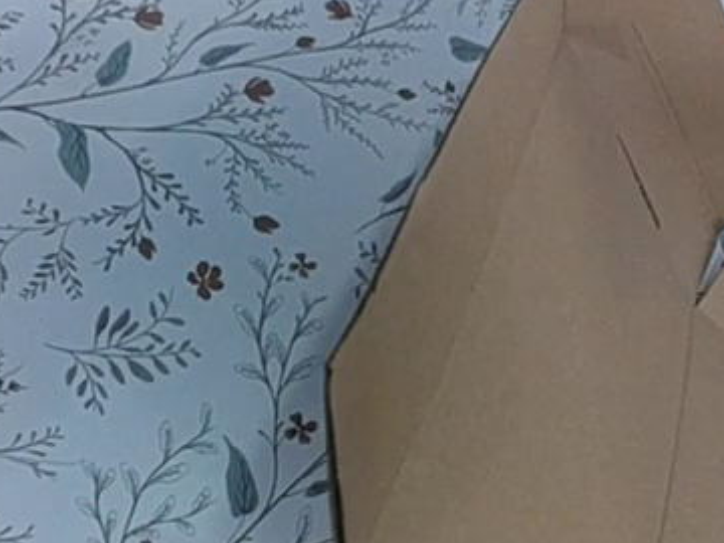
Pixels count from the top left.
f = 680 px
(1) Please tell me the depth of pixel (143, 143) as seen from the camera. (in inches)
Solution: ~12.5 inches
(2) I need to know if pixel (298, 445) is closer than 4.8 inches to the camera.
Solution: No
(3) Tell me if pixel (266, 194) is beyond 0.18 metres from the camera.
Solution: Yes
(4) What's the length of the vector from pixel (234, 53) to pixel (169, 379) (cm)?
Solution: ~17.3 centimetres
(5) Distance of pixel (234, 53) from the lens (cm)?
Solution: ~34.6 centimetres
